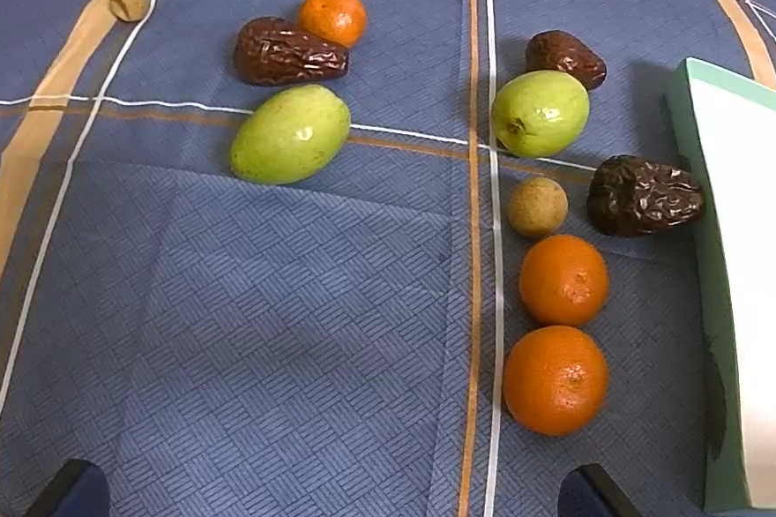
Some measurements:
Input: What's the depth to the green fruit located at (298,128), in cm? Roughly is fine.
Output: Looks like 20 centimeters.
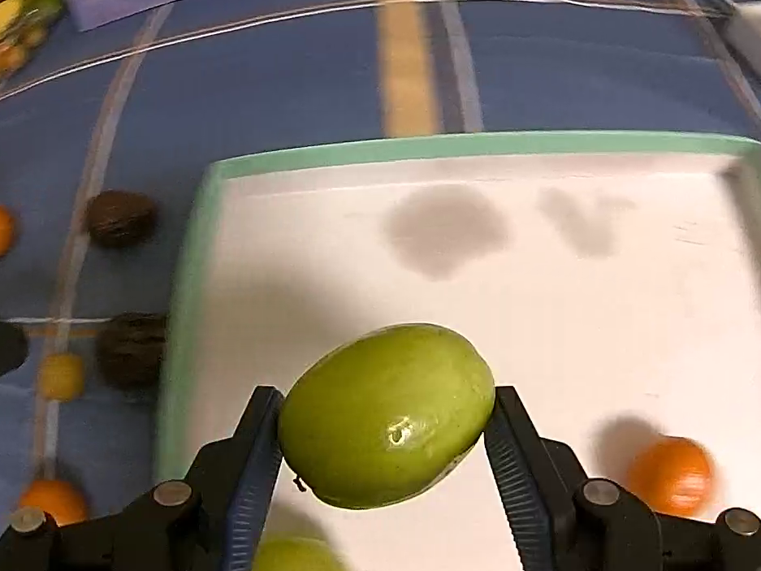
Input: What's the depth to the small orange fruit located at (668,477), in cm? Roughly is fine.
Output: Looks like 15 centimeters.
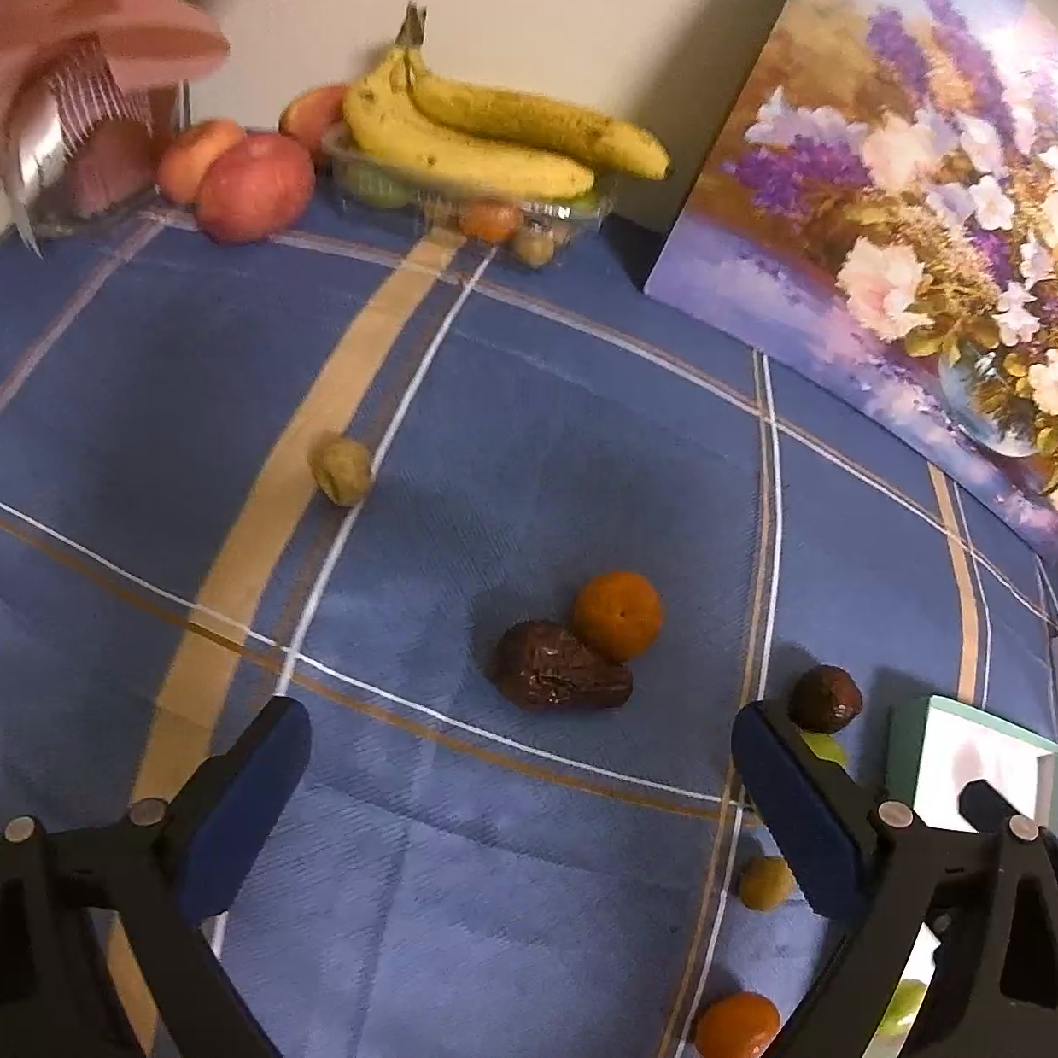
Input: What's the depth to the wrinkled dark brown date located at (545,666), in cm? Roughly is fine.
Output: Looks like 18 centimeters.
